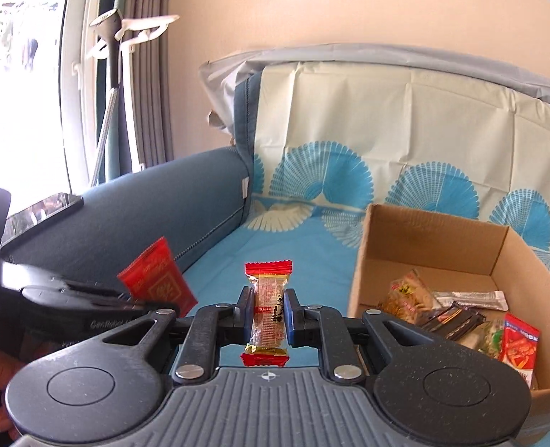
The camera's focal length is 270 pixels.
Find the depth of the box at [430, 242].
Answer: Roughly 0.408 meters.
Depth of pixel [308, 147] from the viewer?
Answer: 0.656 meters, roughly.
From where the camera sits, does pixel [173, 125] lie nearer than pixel [113, 123]? Yes or no?
Answer: no
Estimate depth: pixel [293, 70].
Answer: Its depth is about 0.651 meters.
Pixel [119, 219] and pixel [52, 138]: which one is nearer to the camera?
Answer: That would be pixel [119, 219].
